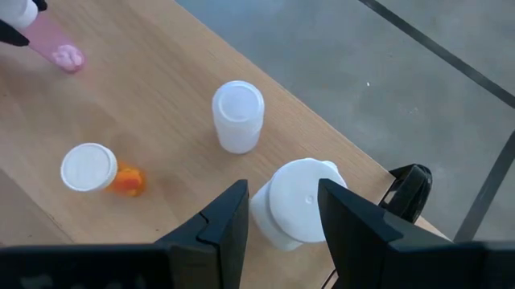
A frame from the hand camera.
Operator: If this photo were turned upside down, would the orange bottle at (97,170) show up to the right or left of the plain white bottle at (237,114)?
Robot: right
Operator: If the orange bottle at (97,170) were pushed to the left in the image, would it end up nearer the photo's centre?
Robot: no
